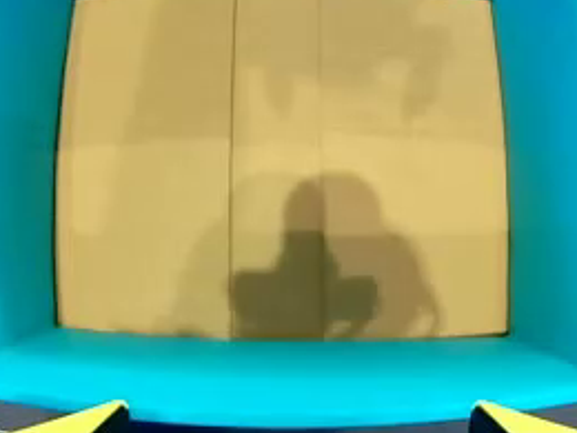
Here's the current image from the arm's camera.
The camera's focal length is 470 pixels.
Query: camera to the spot at (345,223) distance pls
Answer in cm. Roughly is fine. Answer in JSON.
Result: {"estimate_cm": 34}
Query: Depth of the spot at (402,183) from the viewer, in cm? Roughly is fine. Answer in JSON.
Result: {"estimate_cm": 34}
Query: How far is the spot at (409,218) from where the picture was taken, in cm? Roughly is fine. Answer in JSON.
Result: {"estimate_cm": 33}
